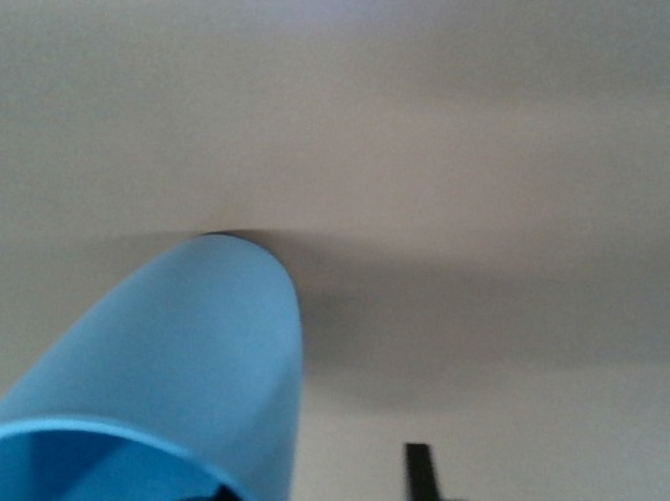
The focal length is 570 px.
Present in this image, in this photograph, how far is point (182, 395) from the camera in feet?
0.412

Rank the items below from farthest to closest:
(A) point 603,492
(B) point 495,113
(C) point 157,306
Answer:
(A) point 603,492
(B) point 495,113
(C) point 157,306

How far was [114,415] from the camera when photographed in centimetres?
11.5

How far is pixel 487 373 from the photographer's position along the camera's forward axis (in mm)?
229

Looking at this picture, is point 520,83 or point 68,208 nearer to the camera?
point 520,83

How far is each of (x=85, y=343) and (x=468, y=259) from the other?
12.8 centimetres

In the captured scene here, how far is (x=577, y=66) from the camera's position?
17.0 cm

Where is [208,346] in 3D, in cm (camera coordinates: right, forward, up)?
(-3.2, 14.4, -2.4)

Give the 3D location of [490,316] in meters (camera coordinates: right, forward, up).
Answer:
(0.061, 0.216, -0.026)

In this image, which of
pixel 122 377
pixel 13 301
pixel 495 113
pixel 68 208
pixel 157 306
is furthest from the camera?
pixel 13 301

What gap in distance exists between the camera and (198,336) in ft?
0.480

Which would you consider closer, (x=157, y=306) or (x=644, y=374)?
(x=157, y=306)

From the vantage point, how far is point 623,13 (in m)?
0.162

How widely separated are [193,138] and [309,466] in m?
0.161

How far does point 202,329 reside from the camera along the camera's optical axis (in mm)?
149

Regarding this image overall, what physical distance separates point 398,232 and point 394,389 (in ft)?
0.244

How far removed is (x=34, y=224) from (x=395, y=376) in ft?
0.494

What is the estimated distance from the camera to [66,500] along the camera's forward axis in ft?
0.534

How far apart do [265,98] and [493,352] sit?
0.131m

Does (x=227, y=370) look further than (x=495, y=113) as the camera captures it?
No

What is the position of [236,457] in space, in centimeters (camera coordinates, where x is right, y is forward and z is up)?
(-2.1, 12.0, -4.4)

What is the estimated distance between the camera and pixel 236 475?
0.385 ft

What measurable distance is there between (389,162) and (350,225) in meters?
0.027
